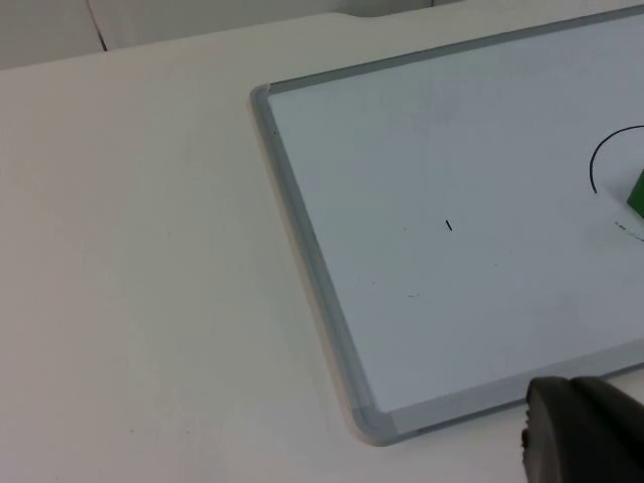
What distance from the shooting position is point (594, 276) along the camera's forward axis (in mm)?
464

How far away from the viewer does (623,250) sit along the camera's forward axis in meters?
0.478

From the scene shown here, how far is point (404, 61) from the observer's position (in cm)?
65.2

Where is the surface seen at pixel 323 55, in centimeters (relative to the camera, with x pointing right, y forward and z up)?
(-0.3, 67.6, 21.4)

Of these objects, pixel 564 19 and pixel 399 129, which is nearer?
pixel 399 129

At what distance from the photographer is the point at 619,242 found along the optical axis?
1.585 ft

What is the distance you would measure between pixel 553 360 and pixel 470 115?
0.871ft

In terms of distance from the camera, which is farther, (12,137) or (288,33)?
(288,33)

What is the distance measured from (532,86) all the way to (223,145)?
0.309m

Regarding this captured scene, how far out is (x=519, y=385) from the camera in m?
0.411

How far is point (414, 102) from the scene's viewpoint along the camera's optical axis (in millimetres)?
609

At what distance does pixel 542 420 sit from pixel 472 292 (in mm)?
361

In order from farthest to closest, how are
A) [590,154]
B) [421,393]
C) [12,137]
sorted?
[12,137], [590,154], [421,393]

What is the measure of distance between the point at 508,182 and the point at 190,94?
333 mm

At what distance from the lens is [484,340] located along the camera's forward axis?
434 millimetres

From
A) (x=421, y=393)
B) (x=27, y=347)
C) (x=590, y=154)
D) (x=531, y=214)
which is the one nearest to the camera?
(x=421, y=393)

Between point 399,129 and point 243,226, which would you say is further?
point 399,129

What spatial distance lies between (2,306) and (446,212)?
0.357 metres

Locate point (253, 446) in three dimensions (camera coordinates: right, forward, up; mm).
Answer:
(-47, 396, -124)

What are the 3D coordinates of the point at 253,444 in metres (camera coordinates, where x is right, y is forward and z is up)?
(-0.047, 0.396, -0.123)

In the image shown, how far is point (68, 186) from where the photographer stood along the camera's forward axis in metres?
0.560

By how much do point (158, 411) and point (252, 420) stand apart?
6.4cm

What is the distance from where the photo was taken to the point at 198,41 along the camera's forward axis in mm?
704
